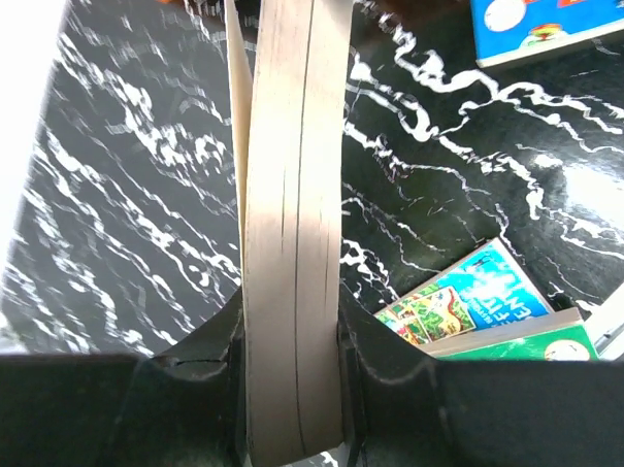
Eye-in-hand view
which one closer to camera, the surface at (364,23) or the surface at (289,43)? Answer: The surface at (289,43)
From the camera, how far is the surface at (553,192)? Answer: 29.0cm
The surface at (569,154) and the surface at (12,314): which of them is farther from the lens? Answer: The surface at (12,314)
how far is the surface at (569,154) from the surface at (220,202) in real life Answer: 32.9cm
